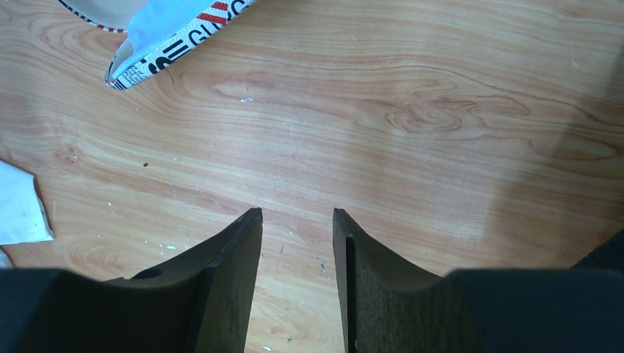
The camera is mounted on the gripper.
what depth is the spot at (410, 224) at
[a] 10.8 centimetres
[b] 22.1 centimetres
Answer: b
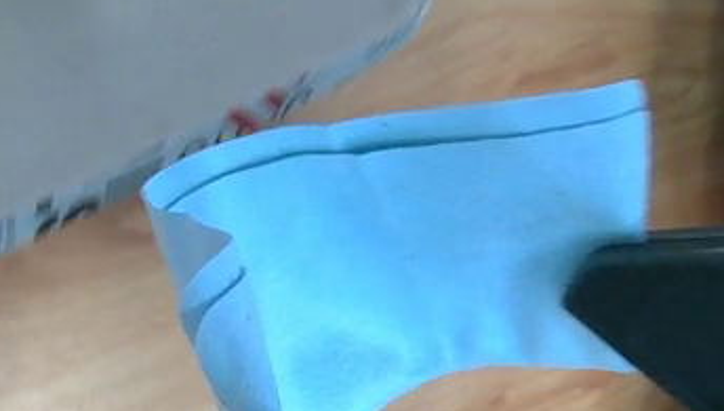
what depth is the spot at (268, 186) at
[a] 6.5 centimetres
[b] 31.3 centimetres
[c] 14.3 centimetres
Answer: c
